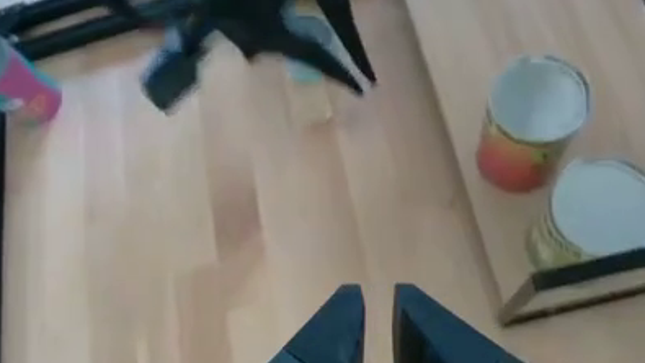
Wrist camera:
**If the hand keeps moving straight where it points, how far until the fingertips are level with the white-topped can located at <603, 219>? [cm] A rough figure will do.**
About 21 centimetres

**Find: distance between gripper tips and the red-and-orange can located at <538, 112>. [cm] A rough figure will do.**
About 30 centimetres

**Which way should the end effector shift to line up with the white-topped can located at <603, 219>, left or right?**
Right

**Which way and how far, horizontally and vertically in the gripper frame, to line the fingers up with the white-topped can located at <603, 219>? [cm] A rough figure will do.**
Right: 16 centimetres and down: 6 centimetres

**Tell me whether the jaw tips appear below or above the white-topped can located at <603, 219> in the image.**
Below

